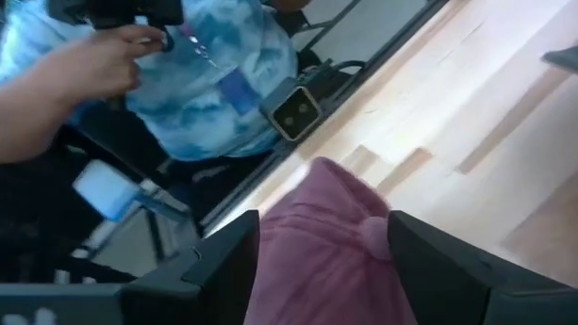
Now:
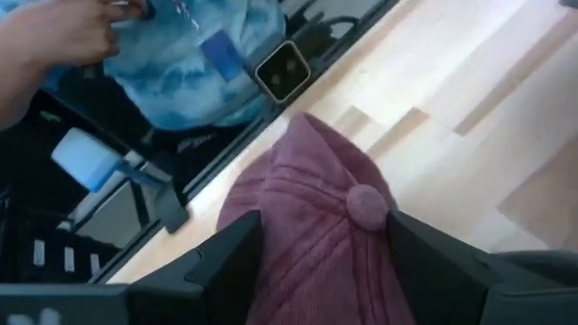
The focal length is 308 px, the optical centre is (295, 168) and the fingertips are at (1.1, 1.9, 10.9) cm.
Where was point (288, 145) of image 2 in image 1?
[305, 186]
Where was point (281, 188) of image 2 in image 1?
[299, 225]
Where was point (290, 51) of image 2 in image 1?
[303, 95]
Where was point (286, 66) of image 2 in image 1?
[298, 109]
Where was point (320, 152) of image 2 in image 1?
[334, 190]
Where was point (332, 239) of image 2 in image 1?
[345, 270]
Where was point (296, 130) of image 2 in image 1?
[313, 173]
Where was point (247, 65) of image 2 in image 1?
[263, 109]
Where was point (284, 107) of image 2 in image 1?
[296, 144]
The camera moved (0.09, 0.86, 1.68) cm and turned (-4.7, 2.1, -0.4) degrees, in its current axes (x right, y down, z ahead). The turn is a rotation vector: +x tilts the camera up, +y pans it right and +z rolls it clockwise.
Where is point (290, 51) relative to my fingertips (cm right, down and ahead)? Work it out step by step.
Same point in image 1: (303, 95)
Lens distortion: small
With the camera's turn undone = (303, 95) rotated by (4.7, -2.1, 0.4) degrees = (292, 68)
Shift in y = 68 − 51 = 17 px
Pixels from centre = 68 − 168 = -100 px
Depth = (focal length × move down − pixels from centre × move ahead) ÷ shift = (308 × 0.86 − (-100) × 1.68) ÷ 17 = (264.88 − (-168)) ÷ 17 = 432.88 ÷ 17 = 25.5 cm
Right of the camera = (x − centre x) × depth ÷ focal length = (290 − 295) × 25.5 ÷ 308 = -0.4 cm
Down from the camera = (y − centre y) × depth ÷ focal length = (51 − 168) × 25.5 ÷ 308 = -9.7 cm
From the fingertips = (right, down, depth) − fingertips = (-0.4, -9.7, 25.5) − (1.1, 1.9, 10.9) = (-1.5, -11.6, 14.6) cm
Would closing now pinch that exact spot? no
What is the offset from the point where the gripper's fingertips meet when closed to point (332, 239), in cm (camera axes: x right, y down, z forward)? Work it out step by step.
Same point in image 1: (345, 270)
Lens distortion: small
With the camera's turn undone = (345, 270) rotated by (4.7, -2.1, 0.4) degrees = (332, 242)
Shift in y = 242 − 239 = 3 px, too small to triangulate
Depth ≈ 9.7 cm
Right of the camera = (x − centre x) × depth ÷ focal length = (332 − 295) × 9.7 ÷ 308 = 1.2 cm
Down from the camera = (y − centre y) × depth ÷ focal length = (239 − 168) × 9.7 ÷ 308 = 2.2 cm
From the fingertips = (right, down, depth) − fingertips = (1.2, 2.2, 9.7) − (1.1, 1.9, 10.9) = (0.1, 0.3, -1.2) cm
Would closing now pinch that exact spot? yes
